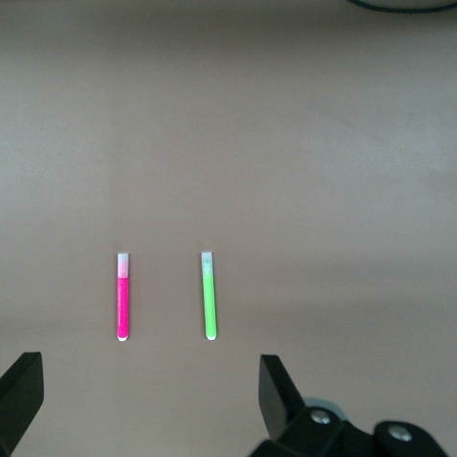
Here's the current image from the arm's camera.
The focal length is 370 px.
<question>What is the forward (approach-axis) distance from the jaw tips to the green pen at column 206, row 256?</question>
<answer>About 38.2 centimeters.</answer>
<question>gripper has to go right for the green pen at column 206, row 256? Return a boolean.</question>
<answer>True</answer>
